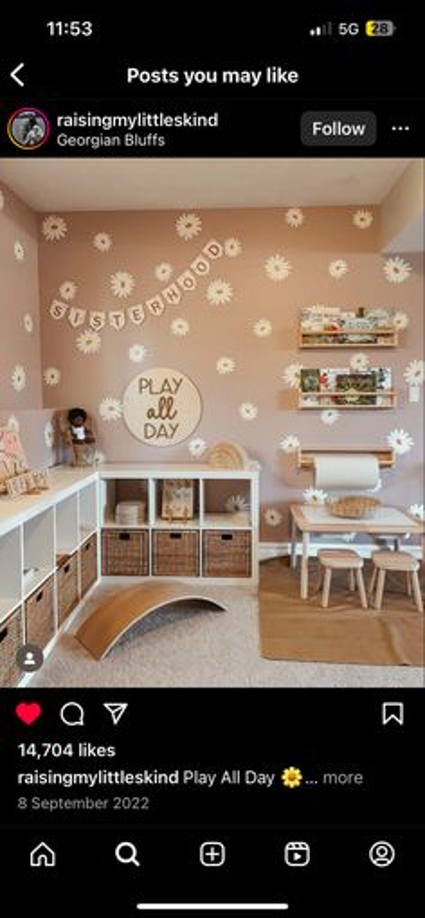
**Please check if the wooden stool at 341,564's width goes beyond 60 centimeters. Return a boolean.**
false

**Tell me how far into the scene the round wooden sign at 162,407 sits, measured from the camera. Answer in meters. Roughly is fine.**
The round wooden sign at 162,407 sits about 3.78 meters away.

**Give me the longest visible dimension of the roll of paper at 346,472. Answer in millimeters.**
Best guess, 369 millimeters.

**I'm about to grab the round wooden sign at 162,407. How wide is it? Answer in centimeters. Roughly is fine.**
47 centimeters wide.

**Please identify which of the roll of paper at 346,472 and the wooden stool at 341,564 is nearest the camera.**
The wooden stool, it seems.

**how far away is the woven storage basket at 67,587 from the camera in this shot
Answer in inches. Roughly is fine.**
About 112 inches.

